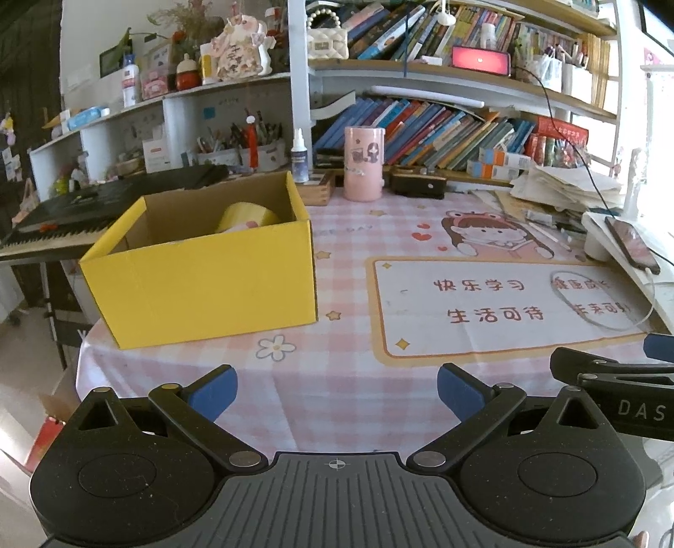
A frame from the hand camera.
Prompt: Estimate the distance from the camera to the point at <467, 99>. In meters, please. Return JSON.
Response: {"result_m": 0.667}

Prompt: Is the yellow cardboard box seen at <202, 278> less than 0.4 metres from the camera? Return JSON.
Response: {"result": true}

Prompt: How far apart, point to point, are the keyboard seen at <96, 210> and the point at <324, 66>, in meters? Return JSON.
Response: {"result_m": 0.716}

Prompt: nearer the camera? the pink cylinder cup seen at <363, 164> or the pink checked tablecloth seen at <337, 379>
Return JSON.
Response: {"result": "pink checked tablecloth"}

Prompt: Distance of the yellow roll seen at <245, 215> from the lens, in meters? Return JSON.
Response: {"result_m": 0.379}

